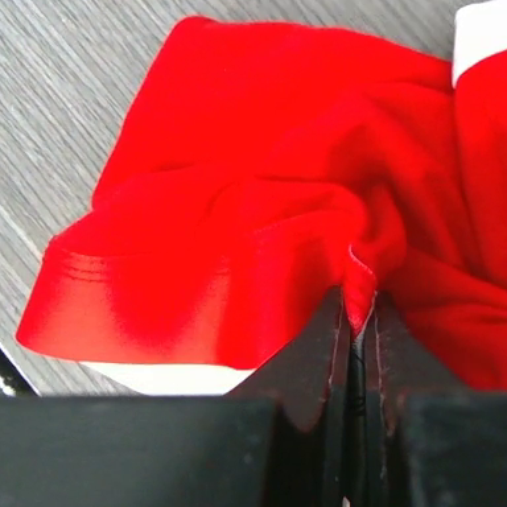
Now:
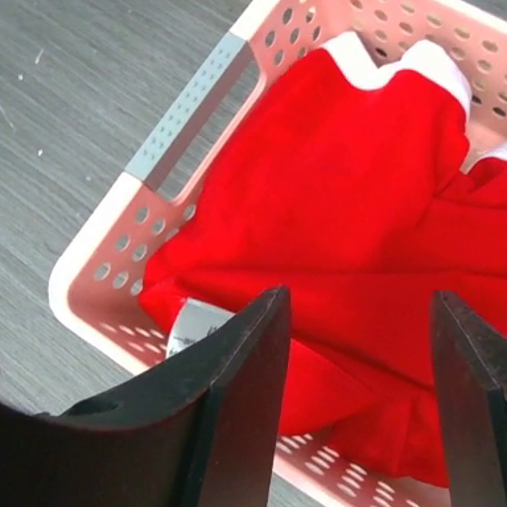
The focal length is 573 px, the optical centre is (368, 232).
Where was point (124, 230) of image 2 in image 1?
out of view
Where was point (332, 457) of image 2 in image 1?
out of view
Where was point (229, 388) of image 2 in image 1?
on the gripper
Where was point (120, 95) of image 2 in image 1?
out of view
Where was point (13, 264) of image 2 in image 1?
out of view
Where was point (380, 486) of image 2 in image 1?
out of view
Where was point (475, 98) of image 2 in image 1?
out of view
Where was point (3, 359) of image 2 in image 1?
out of view
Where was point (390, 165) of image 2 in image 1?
out of view
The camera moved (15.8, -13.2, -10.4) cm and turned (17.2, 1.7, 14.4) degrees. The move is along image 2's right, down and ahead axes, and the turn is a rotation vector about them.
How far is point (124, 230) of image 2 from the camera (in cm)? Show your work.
Match in image 1: out of view, so can't triangulate
Depth: about 24.7 cm
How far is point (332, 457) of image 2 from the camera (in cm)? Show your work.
Match in image 1: out of view, so can't triangulate
Depth: about 25.2 cm
